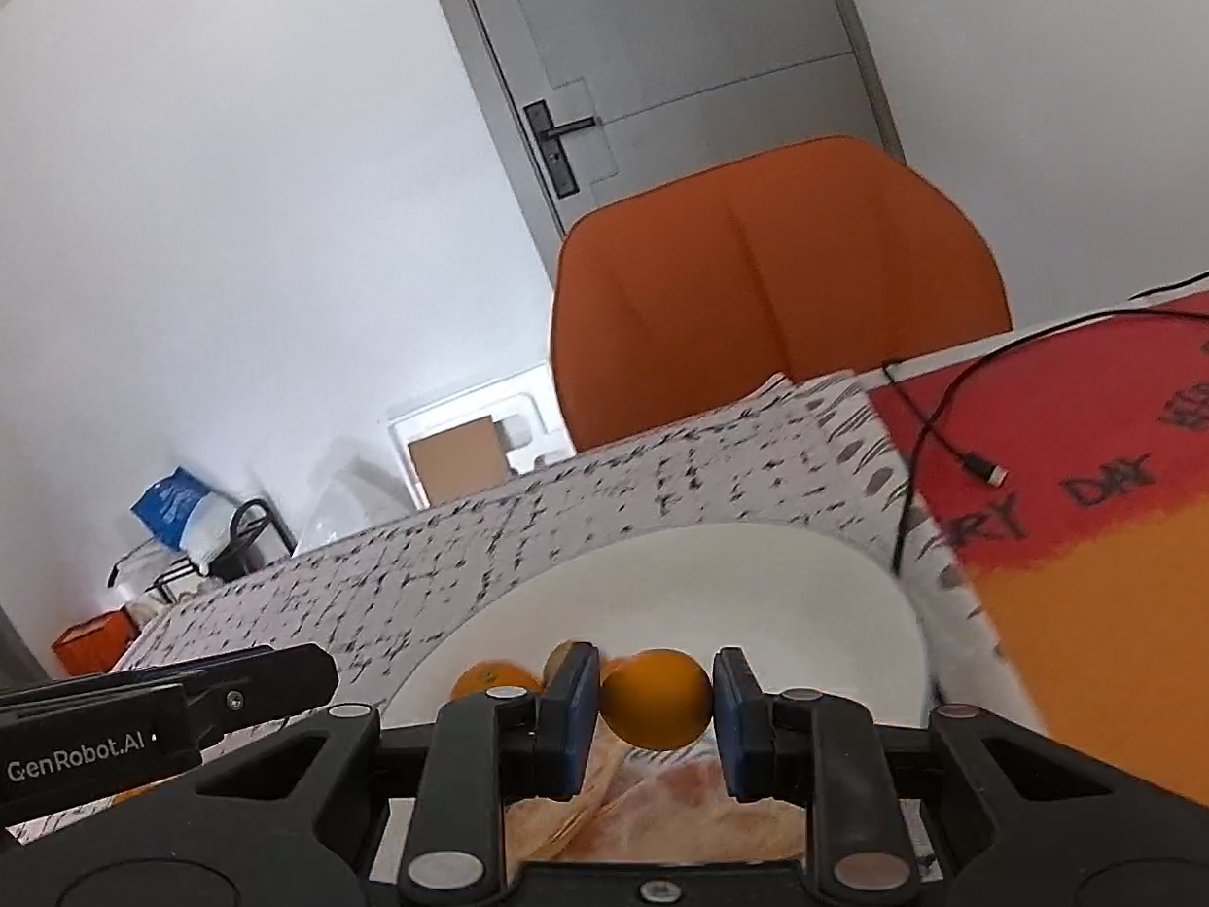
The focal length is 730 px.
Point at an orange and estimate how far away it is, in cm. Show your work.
Location: (658, 690)
Edges: (656, 649), (656, 749)
Apparent size = 749 - 649 = 100 px
True size ≈ 1.8 cm
Depth = focal length * true size / apparent size = 730 * 1.8 / 100 = 13.1 cm
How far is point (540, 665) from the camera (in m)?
0.299
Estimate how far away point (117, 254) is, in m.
1.546
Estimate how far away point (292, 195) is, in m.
1.533
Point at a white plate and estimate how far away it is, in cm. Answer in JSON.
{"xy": [815, 616], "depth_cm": 26.3}
